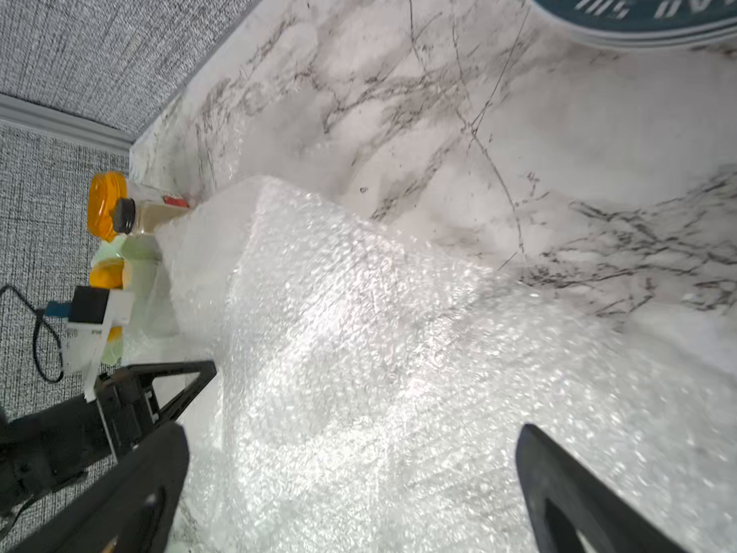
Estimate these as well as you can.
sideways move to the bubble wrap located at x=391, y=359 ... 2.9cm right
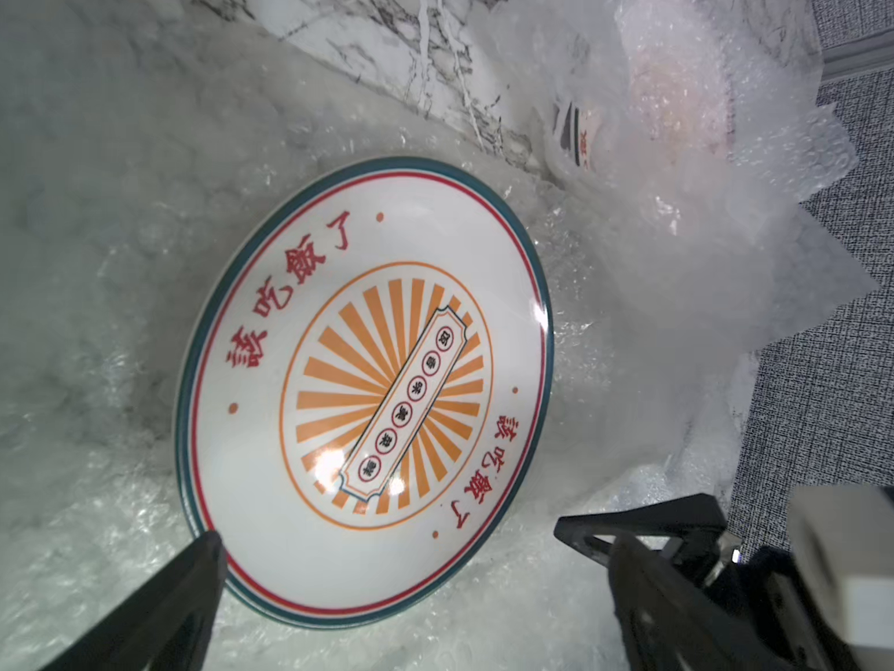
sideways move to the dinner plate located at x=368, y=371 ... 1.6cm left
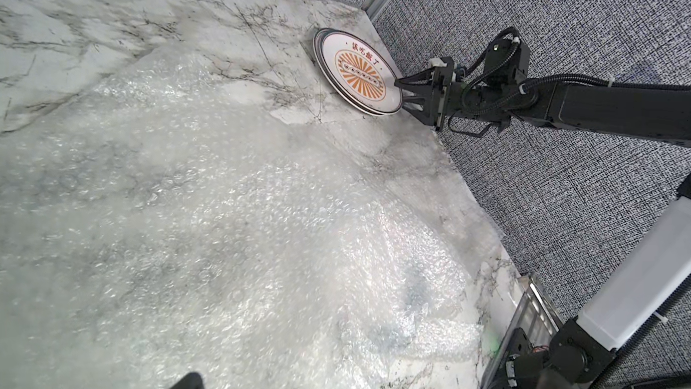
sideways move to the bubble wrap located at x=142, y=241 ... 17.9cm left
